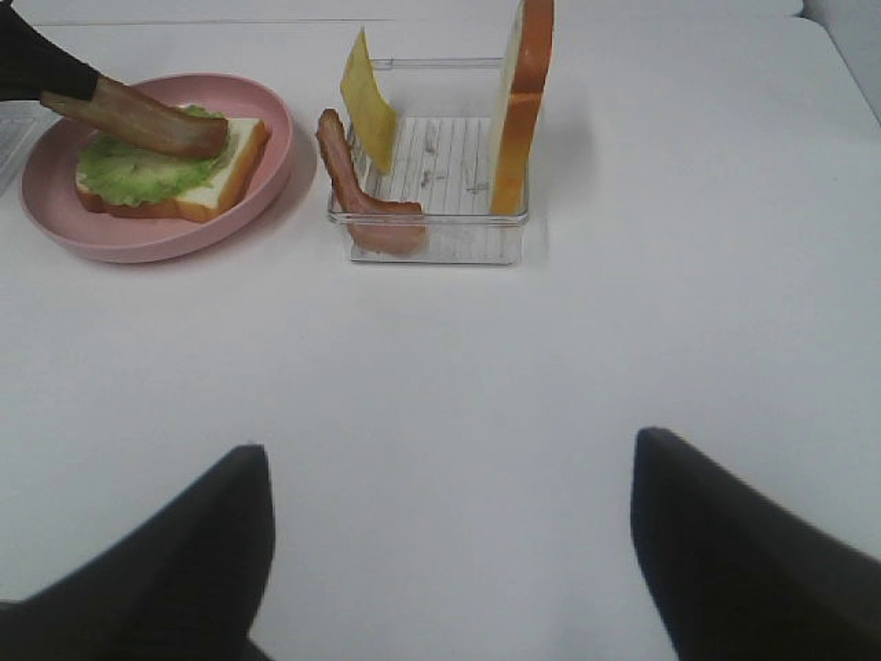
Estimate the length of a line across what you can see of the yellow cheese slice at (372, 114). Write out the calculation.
Real span ≈ 9.0 cm
Edges: (349, 55), (392, 165)
Span in the image = √((392 − 349)² + (165 − 55)²) = 118 px
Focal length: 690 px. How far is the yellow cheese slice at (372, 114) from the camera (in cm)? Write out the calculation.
Depth = focal length × real span ÷ span in the image = 690 × 9.0 ÷ 118 = 52.6 cm
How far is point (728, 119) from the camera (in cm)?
56.3
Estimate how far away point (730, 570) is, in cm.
8.6
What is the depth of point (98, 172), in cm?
51.7
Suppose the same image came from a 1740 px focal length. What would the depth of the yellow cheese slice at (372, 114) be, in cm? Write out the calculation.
Depth = focal length × real span ÷ span in the image = 1740 × 9.0 ÷ 118 = 132.7 cm
